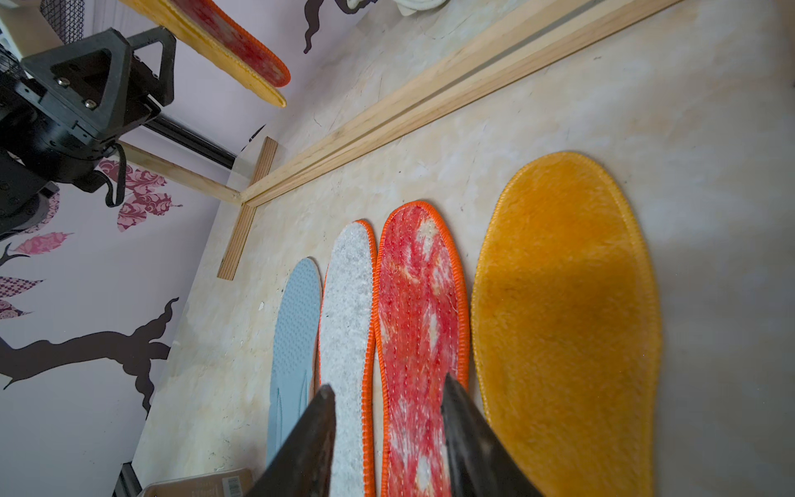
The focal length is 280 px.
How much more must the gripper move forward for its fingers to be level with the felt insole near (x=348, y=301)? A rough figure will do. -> Roughly 5 in.
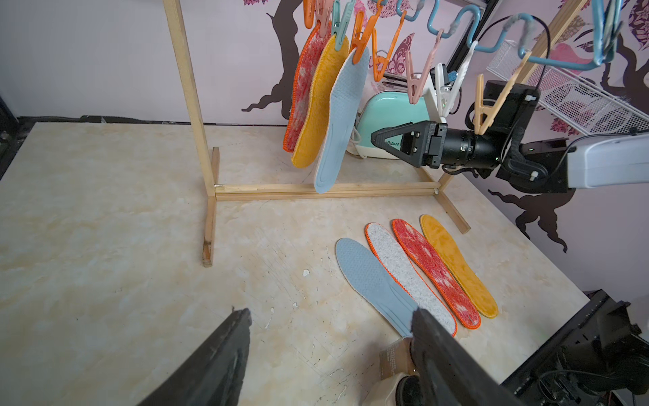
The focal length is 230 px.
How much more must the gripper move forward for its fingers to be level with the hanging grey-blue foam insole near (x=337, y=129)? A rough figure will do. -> Roughly 12 in.
